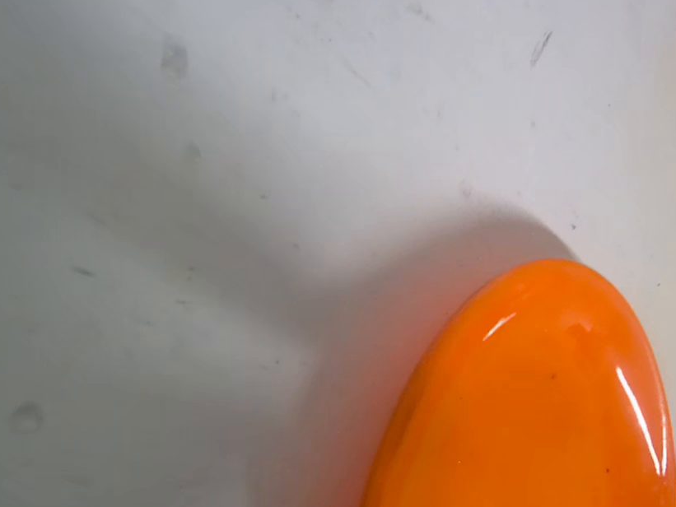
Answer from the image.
> Of the spot at pixel (611, 299) and the spot at pixel (485, 481), which one is farther from the camera? Answer in a sentence.
The spot at pixel (611, 299) is the farther one.
> Of the spot at pixel (240, 489) and the spot at pixel (550, 236), which one is farther from the camera? Answer in a sentence.
The spot at pixel (550, 236) is the farther one.
> Of the spot at pixel (361, 150) and the spot at pixel (13, 378), which one is farther from the camera? Answer in a sentence.
The spot at pixel (361, 150) is the farther one.
> What's the depth to the spot at pixel (607, 293)? Tell me briefly.
15 cm or so.
> Please compute the straight-line distance between the spot at pixel (240, 489) and the spot at pixel (607, 293). Tell me briefly.
About 11 cm, straight-line.
